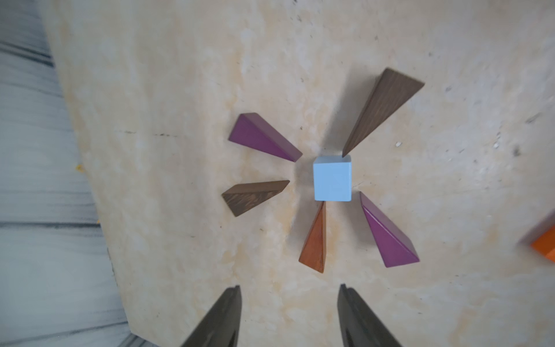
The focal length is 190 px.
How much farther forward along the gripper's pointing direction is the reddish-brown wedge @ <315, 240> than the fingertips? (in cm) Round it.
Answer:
7 cm
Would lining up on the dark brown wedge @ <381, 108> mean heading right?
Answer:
yep
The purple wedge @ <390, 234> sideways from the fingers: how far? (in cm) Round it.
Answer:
8 cm right
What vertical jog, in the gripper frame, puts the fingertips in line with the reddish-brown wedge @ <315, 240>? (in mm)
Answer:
35 mm down
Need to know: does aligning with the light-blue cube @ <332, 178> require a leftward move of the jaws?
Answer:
nope
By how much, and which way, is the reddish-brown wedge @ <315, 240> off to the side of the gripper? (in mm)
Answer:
29 mm right
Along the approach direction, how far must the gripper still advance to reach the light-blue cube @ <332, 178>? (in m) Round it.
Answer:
0.07 m
